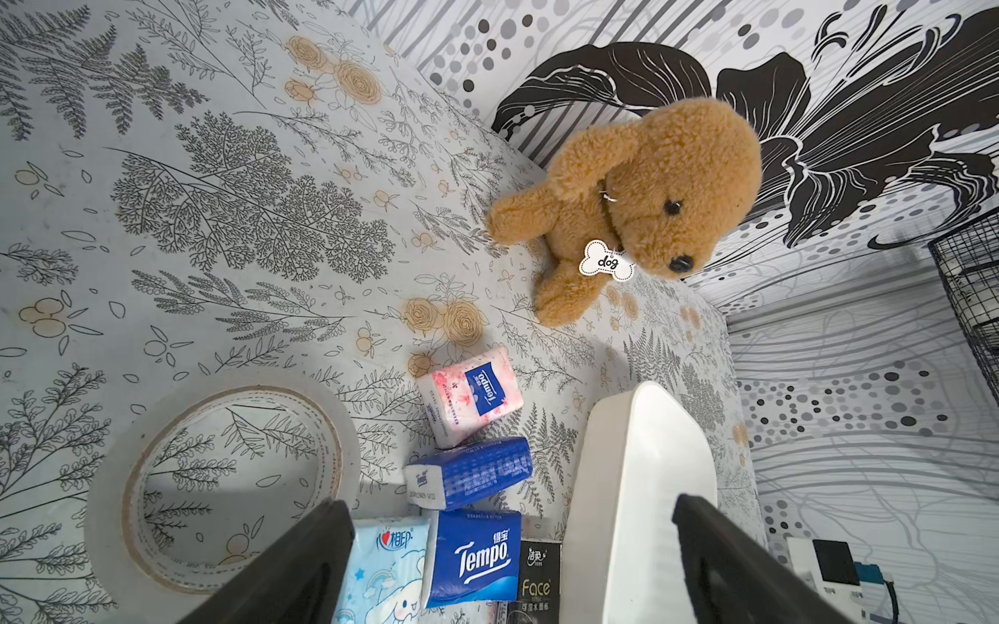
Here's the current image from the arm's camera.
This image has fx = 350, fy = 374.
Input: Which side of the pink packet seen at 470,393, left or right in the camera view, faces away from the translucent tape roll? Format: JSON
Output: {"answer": "right"}
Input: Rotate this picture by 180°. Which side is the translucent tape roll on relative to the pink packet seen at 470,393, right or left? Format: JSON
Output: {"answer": "right"}
